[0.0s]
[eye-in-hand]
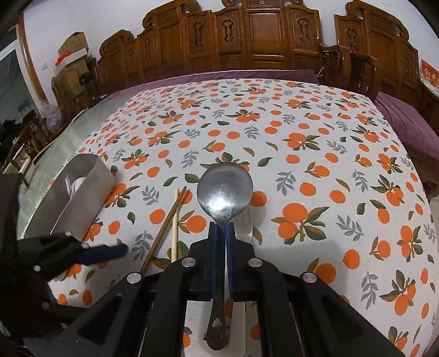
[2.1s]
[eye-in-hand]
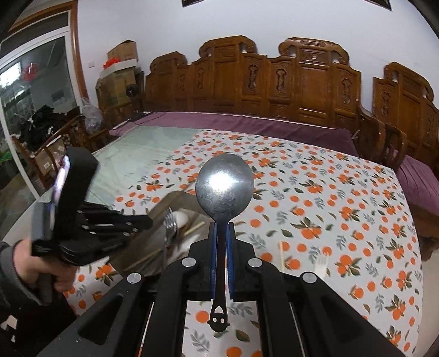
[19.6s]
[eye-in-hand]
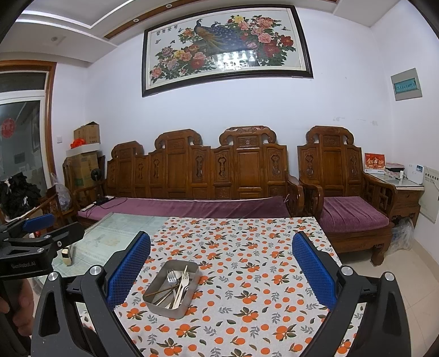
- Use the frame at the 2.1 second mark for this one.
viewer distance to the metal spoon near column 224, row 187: 12 cm
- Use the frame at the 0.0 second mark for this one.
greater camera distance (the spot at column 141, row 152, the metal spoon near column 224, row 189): the spot at column 141, row 152
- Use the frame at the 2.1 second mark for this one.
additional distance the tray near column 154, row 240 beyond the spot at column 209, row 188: 20 cm
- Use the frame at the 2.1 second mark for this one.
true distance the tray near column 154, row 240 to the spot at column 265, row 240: 22 cm
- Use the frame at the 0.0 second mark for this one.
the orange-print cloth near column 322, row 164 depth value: 21 cm
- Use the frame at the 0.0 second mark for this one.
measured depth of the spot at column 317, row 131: 26 cm
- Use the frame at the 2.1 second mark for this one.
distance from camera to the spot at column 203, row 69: 133 cm
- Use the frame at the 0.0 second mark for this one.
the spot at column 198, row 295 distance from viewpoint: 6 cm
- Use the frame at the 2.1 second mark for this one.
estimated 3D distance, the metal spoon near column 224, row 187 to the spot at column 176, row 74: 178 cm
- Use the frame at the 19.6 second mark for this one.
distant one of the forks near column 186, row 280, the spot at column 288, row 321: the forks near column 186, row 280
